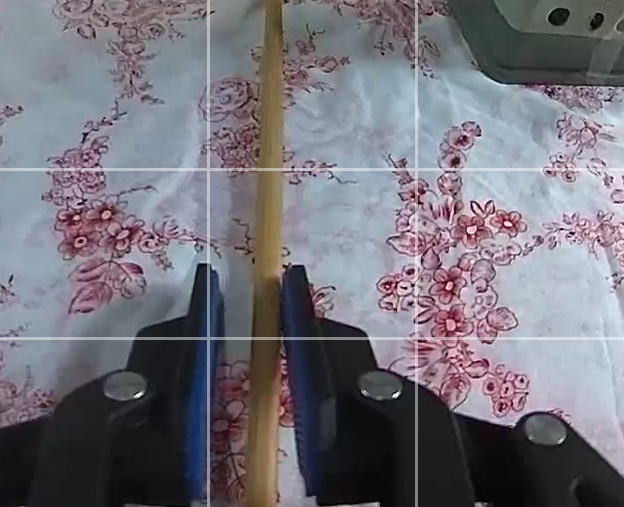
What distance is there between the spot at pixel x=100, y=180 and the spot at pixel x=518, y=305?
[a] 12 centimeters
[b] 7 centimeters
a
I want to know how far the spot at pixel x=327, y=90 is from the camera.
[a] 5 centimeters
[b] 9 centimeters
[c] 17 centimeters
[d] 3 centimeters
c
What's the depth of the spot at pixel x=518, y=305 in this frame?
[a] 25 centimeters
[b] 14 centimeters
b
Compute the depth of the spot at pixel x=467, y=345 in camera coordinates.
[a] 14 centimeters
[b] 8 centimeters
a
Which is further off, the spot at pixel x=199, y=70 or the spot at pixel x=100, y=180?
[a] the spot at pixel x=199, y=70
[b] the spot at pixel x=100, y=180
a
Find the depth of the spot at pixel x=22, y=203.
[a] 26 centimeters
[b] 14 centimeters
b
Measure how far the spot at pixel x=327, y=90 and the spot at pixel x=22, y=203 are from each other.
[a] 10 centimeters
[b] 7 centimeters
a
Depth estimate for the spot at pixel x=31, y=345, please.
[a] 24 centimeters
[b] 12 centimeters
b
